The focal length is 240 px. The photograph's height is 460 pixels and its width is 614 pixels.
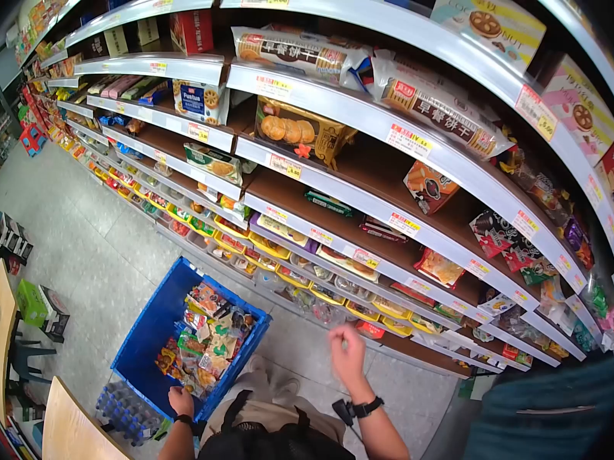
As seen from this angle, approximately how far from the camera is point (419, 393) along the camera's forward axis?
1313 mm

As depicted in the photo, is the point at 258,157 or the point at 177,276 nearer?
the point at 258,157

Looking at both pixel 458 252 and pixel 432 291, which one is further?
pixel 432 291

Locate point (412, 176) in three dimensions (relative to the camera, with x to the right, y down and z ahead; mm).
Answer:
(213, -108, 435)

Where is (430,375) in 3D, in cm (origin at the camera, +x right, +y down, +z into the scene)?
(96.6, 110.9, 138.0)

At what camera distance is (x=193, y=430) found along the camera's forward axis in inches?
16.18

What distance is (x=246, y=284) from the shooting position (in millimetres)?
1469

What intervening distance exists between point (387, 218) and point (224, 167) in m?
0.434

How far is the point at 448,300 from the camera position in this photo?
58.8cm

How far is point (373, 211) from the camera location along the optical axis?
0.447m

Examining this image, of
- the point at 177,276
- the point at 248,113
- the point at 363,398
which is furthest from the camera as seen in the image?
the point at 177,276

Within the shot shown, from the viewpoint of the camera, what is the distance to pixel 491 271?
410 millimetres

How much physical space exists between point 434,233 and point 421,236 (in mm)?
27

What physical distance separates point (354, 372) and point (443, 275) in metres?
0.356

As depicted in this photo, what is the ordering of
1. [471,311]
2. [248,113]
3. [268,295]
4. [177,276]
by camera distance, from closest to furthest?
[248,113] < [471,311] < [177,276] < [268,295]

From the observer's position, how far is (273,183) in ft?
2.107

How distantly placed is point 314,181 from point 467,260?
37.1 cm

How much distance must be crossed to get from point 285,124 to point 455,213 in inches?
15.97

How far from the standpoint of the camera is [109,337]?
47.42 inches

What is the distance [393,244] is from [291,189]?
1.026 feet

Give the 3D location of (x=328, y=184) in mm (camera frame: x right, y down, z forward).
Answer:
(42, -88, 454)

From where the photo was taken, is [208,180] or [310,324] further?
[310,324]

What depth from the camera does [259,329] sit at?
76.4 centimetres
